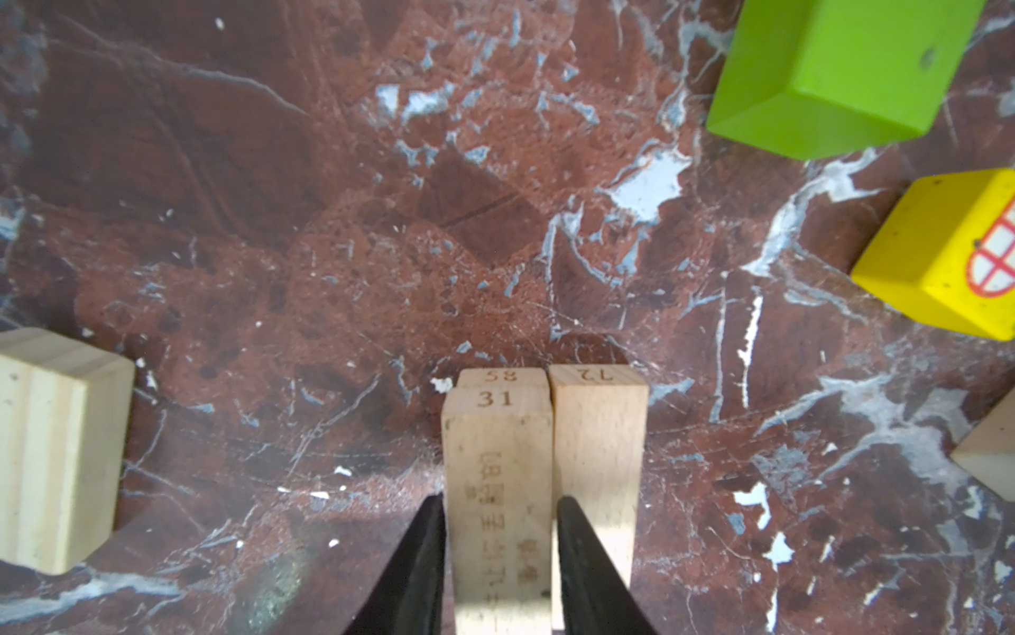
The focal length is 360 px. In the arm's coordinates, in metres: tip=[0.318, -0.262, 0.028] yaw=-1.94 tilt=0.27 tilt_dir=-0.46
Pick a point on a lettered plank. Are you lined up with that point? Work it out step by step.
Lettered plank: at (498, 422)
Going straight down, the gripper lands at: (502, 522)
Gap right in the picture ~ 0.000 m
Gap up in the picture ~ 0.031 m
Picture right, in the arm's axes = (cos(yaw), sin(yaw)) = (cos(-1.94), sin(-1.94)) = (-0.361, -0.933)
Picture up, in the arm's axes = (-sin(yaw), cos(yaw)) = (0.933, -0.361)
Move = gap right * picture right + gap up * picture up = 0.000 * (-0.361, -0.933) + 0.031 * (0.933, -0.361) = (0.029, -0.011) m
Target = tip + move = (0.318, -0.262) + (0.029, -0.011) = (0.347, -0.273) m
Distance to move = sqrt(0.029**2 + (-0.011)**2) = 0.031 m
Lined up (within 0.02 m)? 0.031 >= 0.02, so no
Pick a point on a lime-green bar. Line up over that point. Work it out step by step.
Lime-green bar: at (840, 71)
Going straight down, the gripper lands at: (502, 522)
Gap right in the picture ~ 0.063 m
Gap up in the picture ~ 0.096 m
Picture right, in the arm's axes = (cos(yaw), sin(yaw)) = (cos(-1.94), sin(-1.94)) = (-0.361, -0.933)
Picture up, in the arm's axes = (-sin(yaw), cos(yaw)) = (0.933, -0.361)
Move = gap right * picture right + gap up * picture up = 0.063 * (-0.361, -0.933) + 0.096 * (0.933, -0.361) = (0.067, -0.093) m
Target = tip + move = (0.318, -0.262) + (0.067, -0.093) = (0.385, -0.355) m
Distance to move = sqrt(0.067**2 + (-0.093)**2) = 0.115 m
Lined up already (within 0.02 m)? 0.115 >= 0.02, so no
